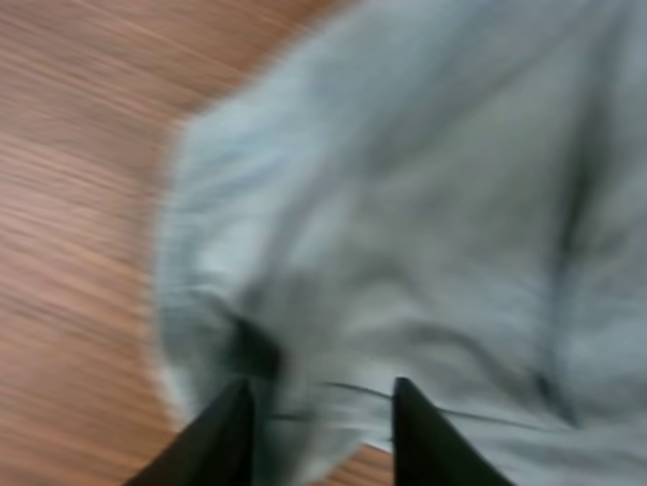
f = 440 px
1. Which has the larger distance to the camera, point x=93, y=447 or point x=101, y=236? Reply in plain English.
That would be point x=93, y=447.
2. Which has the larger distance to the camera, point x=146, y=37 or point x=112, y=327? Reply in plain English.
That would be point x=112, y=327.
3. Which has the larger distance to the camera, point x=100, y=311 or point x=251, y=115? Reply in plain English.
That would be point x=100, y=311.
4. What's the depth to point x=578, y=305? (in cm) Reply in plain English.
Maybe 14.2 cm.
5. If you measured straight from point x=101, y=236 to point x=93, y=447 with a ruler, what would you get? (in cm) Reply in plain English.
My estimate is 9.2 cm.
